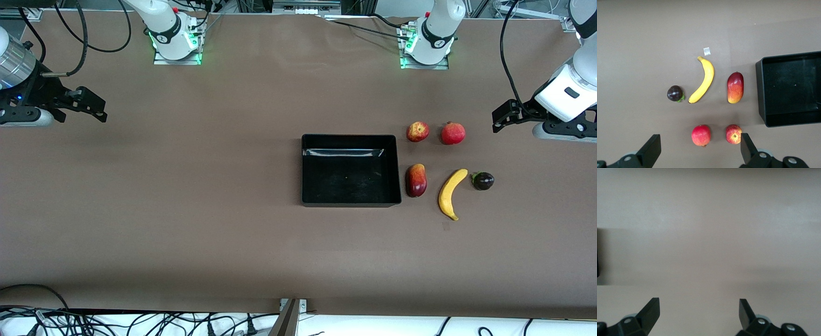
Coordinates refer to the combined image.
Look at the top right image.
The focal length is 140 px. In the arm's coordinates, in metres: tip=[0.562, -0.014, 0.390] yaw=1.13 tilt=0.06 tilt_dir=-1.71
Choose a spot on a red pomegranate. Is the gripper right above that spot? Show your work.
Red pomegranate: pixel (701, 135)
Going straight down, the gripper lands at: (712, 90)
Offset right in the image ≈ -0.044 m
Offset up in the image ≈ -0.160 m
Image right, in the arm's axes = (cos(yaw), sin(yaw)) = (cos(1.13), sin(1.13)) = (0.427, 0.904)
Image up, in the arm's axes = (-sin(yaw), cos(yaw)) = (-0.904, 0.427)
Move = offset right × image right + offset up × image up = -0.044 × (0.427, 0.904) + (-0.160) × (-0.904, 0.427) = (0.126, -0.108) m
Goal = tip + move = (0.562, -0.014) + (0.126, -0.108) = (0.688, -0.122) m
Length of the move = √(0.126² + (-0.108)²) = 0.166 m
Lined up (within 0.02 m)? 0.166 ≥ 0.02, so no
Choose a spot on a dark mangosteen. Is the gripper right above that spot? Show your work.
Dark mangosteen: pixel (675, 93)
Going straight down, the gripper lands at: (712, 90)
Offset right in the image ≈ -0.139 m
Offset up in the image ≈ -0.003 m
Image right, in the arm's axes = (cos(yaw), sin(yaw)) = (cos(1.13), sin(1.13)) = (0.427, 0.904)
Image up, in the arm's axes = (-sin(yaw), cos(yaw)) = (-0.904, 0.427)
Move = offset right × image right + offset up × image up = -0.139 × (0.427, 0.904) + (-0.003) × (-0.904, 0.427) = (-0.057, -0.127) m
Goal = tip + move = (0.562, -0.014) + (-0.057, -0.127) = (0.505, -0.141) m
Length of the move = √((-0.057)² + (-0.127)²) = 0.139 m
Lined up (within 0.02 m)? 0.139 ≥ 0.02, so no
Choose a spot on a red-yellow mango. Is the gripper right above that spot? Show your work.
Red-yellow mango: pixel (735, 87)
Going straight down, the gripper lands at: (712, 90)
Offset right in the image ≈ 0.086 m
Offset up in the image ≈ 0.016 m
Image right, in the arm's axes = (cos(yaw), sin(yaw)) = (cos(1.13), sin(1.13)) = (0.427, 0.904)
Image up, in the arm's axes = (-sin(yaw), cos(yaw)) = (-0.904, 0.427)
Move = offset right × image right + offset up × image up = 0.086 × (0.427, 0.904) + 0.016 × (-0.904, 0.427) = (0.022, 0.085) m
Goal = tip + move = (0.562, -0.014) + (0.022, 0.085) = (0.584, 0.071) m
Length of the move = √(0.022² + 0.085²) = 0.088 m
Lined up (within 0.02 m)? 0.088 ≥ 0.02, so no
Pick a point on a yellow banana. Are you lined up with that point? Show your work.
Yellow banana: pixel (704, 84)
Going straight down, the gripper lands at: (712, 90)
Offset right in the image ≈ -0.034 m
Offset up in the image ≈ 0.029 m
Image right, in the arm's axes = (cos(yaw), sin(yaw)) = (cos(1.13), sin(1.13)) = (0.427, 0.904)
Image up, in the arm's axes = (-sin(yaw), cos(yaw)) = (-0.904, 0.427)
Move = offset right × image right + offset up × image up = -0.034 × (0.427, 0.904) + 0.029 × (-0.904, 0.427) = (-0.041, -0.018) m
Goal = tip + move = (0.562, -0.014) + (-0.041, -0.018) = (0.521, -0.032) m
Length of the move = √((-0.041)² + (-0.018)²) = 0.045 m
Lined up (within 0.02 m)? 0.045 ≥ 0.02, so no
